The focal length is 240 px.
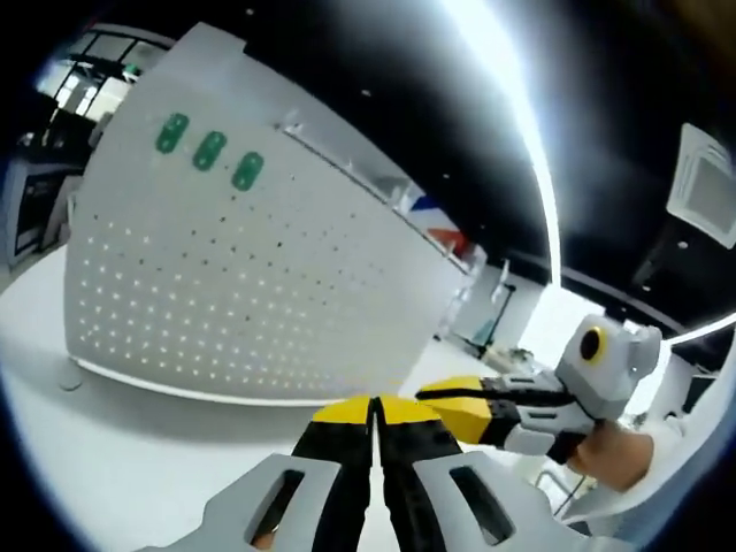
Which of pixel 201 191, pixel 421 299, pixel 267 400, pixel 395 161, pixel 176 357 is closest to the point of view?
pixel 201 191

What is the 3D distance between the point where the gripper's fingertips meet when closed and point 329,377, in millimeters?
326

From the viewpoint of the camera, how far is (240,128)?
19.5cm

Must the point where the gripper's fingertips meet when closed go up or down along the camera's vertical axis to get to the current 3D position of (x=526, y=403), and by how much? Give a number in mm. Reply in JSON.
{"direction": "down", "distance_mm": 44}

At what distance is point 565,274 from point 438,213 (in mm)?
2874

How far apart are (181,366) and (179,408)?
0.06 metres

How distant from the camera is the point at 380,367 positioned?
501 mm

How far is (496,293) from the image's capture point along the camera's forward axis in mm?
1931

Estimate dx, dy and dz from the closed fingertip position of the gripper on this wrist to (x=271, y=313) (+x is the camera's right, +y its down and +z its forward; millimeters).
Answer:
(-129, -8, 179)

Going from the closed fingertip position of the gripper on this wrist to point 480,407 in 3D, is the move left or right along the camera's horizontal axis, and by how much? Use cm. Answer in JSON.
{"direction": "right", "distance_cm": 7.1}

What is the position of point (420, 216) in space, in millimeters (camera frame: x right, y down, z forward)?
(840, -1100, 4028)

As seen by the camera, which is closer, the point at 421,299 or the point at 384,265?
the point at 384,265

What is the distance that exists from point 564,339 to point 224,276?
552.6 centimetres

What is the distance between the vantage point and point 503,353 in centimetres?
310.0

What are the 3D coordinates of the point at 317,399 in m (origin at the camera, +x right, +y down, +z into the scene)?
(-0.101, 0.225, 0.419)

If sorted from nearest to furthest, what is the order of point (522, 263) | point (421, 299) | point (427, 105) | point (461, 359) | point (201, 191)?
point (201, 191), point (421, 299), point (461, 359), point (427, 105), point (522, 263)

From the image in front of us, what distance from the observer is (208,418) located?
0.794 ft

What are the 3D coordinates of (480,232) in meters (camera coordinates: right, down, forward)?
(2.051, -0.909, 4.225)

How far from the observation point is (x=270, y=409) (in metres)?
0.34

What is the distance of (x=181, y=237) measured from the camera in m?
0.20

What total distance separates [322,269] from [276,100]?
2.75 metres

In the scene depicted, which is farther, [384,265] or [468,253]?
[468,253]

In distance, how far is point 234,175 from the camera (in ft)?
0.70

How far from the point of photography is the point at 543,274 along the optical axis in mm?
4387

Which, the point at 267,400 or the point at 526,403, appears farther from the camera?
the point at 267,400

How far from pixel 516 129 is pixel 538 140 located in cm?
26.3

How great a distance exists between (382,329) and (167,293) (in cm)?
36.3
